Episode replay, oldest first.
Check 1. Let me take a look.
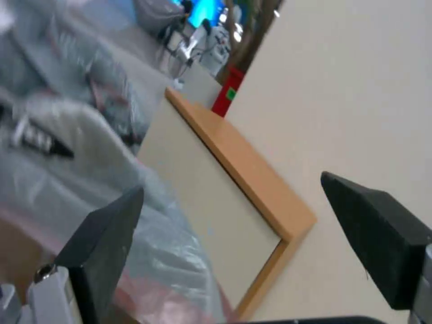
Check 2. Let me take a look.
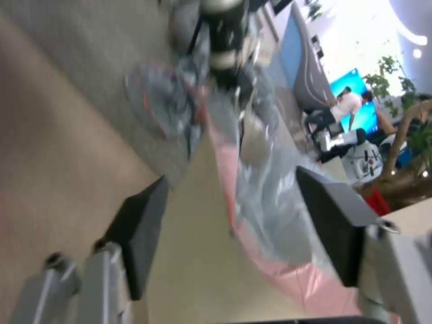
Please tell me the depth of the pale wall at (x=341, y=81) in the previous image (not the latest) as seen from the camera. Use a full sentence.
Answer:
In camera coordinates, the pale wall at (x=341, y=81) in the previous image (not the latest) has a depth of 65.7 cm.
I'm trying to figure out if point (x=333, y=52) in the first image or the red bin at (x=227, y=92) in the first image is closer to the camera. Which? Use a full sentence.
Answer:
Of the red bin at (x=227, y=92) in the first image and point (x=333, y=52) in the first image, the one nearer the lens is point (x=333, y=52) in the first image.
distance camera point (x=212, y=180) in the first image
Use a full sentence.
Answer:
The distance from the camera to point (x=212, y=180) in the first image is 46.8 cm.
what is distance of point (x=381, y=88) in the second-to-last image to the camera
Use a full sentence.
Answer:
Point (x=381, y=88) in the second-to-last image is at a depth of 60.4 cm.
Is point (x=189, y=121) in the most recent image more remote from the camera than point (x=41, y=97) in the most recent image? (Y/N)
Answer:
Y.
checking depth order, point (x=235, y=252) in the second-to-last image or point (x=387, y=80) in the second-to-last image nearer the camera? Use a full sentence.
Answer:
Between point (x=235, y=252) in the second-to-last image and point (x=387, y=80) in the second-to-last image, the one that comes first in depth is point (x=235, y=252) in the second-to-last image.
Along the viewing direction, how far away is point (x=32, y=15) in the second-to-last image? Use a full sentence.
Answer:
Point (x=32, y=15) in the second-to-last image sits 74.5 cm from the camera.
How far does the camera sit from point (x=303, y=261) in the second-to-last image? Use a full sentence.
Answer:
The distance between the camera and point (x=303, y=261) in the second-to-last image comes out to 68.5 cm.
